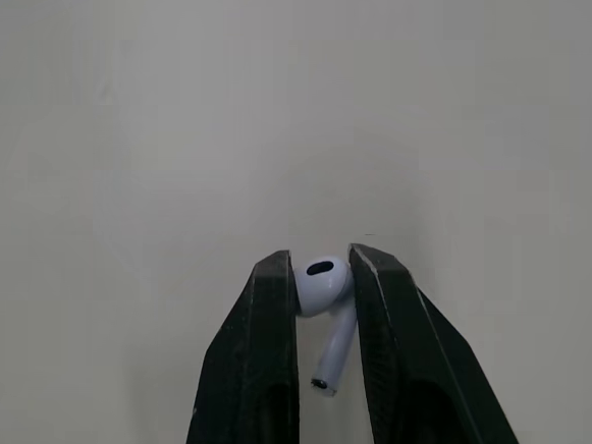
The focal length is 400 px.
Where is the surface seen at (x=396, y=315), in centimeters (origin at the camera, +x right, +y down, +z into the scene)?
(1.7, 1.6, 6.9)

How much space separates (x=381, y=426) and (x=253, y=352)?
0.088 ft

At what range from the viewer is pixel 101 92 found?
4.52 inches

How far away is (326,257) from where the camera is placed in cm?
9.4

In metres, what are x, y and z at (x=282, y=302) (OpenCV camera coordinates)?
(-0.003, 0.015, 0.073)

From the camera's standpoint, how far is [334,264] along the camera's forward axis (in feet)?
0.304

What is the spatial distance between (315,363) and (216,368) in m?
0.037

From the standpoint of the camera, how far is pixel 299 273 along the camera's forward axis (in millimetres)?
90

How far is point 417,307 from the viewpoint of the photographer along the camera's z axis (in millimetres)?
71

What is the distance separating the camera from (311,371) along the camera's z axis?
0.317 ft

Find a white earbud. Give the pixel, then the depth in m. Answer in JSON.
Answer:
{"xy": [321, 284], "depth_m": 0.091}

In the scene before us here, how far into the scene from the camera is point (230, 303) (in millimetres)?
97

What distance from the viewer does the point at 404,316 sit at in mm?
69
